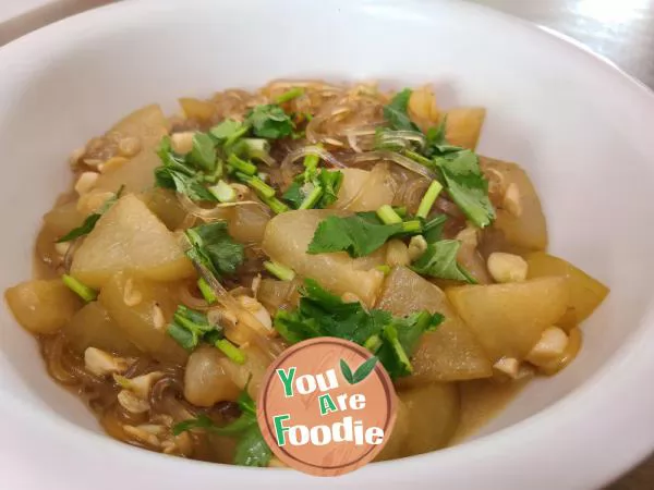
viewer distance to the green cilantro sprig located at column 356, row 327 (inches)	11.1
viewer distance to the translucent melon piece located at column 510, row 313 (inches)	11.5
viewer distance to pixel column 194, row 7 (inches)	15.6
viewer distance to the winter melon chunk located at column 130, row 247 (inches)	11.8
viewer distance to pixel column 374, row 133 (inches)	14.0
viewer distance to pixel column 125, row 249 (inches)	11.8
